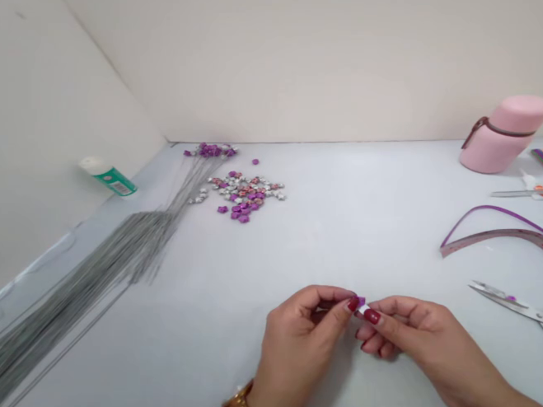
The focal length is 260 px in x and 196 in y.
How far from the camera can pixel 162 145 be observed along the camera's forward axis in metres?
0.559

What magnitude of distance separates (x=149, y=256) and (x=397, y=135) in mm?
517

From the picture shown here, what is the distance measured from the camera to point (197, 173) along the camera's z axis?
0.483m

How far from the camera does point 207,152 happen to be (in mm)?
512

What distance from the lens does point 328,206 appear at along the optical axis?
396 mm

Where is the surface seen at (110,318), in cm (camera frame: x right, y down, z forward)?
(-16.9, 16.0, 35.6)

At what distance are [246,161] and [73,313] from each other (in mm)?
338

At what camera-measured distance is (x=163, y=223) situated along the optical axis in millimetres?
421

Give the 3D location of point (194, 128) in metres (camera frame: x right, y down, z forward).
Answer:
(-0.160, -0.217, 0.556)

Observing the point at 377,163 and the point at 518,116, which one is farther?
the point at 377,163

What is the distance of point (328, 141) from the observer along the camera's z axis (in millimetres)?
517

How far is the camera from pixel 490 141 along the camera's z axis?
0.331m

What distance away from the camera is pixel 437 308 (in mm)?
233

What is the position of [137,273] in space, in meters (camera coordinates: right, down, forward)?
(-0.159, 0.108, 0.381)

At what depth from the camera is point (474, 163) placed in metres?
0.380

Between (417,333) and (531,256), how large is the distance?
22.4cm

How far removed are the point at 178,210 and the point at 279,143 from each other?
0.253m

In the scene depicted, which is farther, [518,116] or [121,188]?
[121,188]

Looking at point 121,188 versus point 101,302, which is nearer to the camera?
point 101,302

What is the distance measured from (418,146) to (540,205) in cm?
23.5

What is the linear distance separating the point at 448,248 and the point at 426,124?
36.0 centimetres
